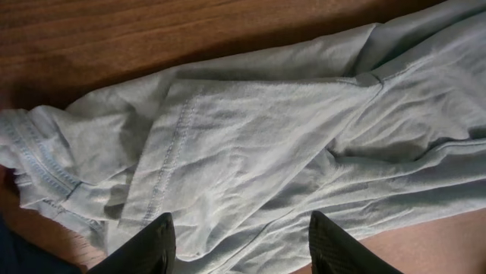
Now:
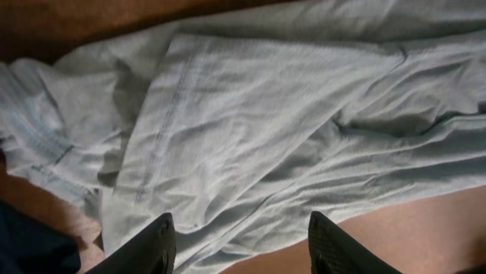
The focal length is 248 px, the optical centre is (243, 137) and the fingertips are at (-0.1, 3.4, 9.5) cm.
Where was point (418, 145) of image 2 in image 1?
[413, 171]
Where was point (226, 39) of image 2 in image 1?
[218, 83]
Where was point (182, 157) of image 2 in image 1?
[183, 191]
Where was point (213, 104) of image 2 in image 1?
[209, 140]
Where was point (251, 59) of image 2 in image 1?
[242, 98]
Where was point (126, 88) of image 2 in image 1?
[131, 128]
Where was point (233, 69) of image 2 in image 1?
[226, 108]
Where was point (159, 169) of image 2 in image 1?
[161, 202]
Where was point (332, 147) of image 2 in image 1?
[328, 175]
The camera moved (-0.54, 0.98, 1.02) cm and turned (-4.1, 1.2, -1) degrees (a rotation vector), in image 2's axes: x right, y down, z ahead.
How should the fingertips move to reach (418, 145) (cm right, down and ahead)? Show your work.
In image 1: (413, 171)
Lens distortion: small
With the camera's turn undone = (413, 171) rotated by (4.1, -1.2, 1) degrees = (404, 156)
Shift in x = 404 - 418 = -14 px
Pixels from centre = 404 - 243 = 161 px
Depth = (focal length × move right - pixels from centre × move ahead) / shift = (248 × (-0.54) - 161 × 1.02) / (-14) = (-133.92 - 164.22) / (-14) = -298.14 / (-14) = 21.3 cm
Right of the camera ≈ 15.2 cm
Down from the camera ≈ 0.7 cm
Offset = (right, down, depth) - fingertips = (15.2, 0.7, 21.3) - (-0.1, 3.4, 9.5) = (15.3, -2.7, 11.8) cm
Between the fingers? no
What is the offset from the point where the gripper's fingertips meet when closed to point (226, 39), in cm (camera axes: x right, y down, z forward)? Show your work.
In image 1: (218, 83)
Lens distortion: small
With the camera's turn undone = (218, 83) rotated by (4.1, -1.2, 1) degrees = (213, 63)
Shift in y = 63 - 39 = 24 px
Pixels from centre = 63 - 137 = -74 px
Depth = (focal length × move down - pixels from centre × move ahead) / shift = (248 × 0.98 - (-74) × 1.02) / 24 = (243.04 - (-75.48)) / 24 = 318.52 / 24 = 13.3 cm
Right of the camera = (x - centre x) × depth / focal length = (226 - 243) × 13.3 / 248 = -0.9 cm
Down from the camera = (y - centre y) × depth / focal length = (39 - 137) × 13.3 / 248 = -5.3 cm
Offset = (right, down, depth) - fingertips = (-0.9, -5.3, 13.3) - (-0.1, 3.4, 9.5) = (-0.8, -8.7, 3.8) cm
Between the fingers? no
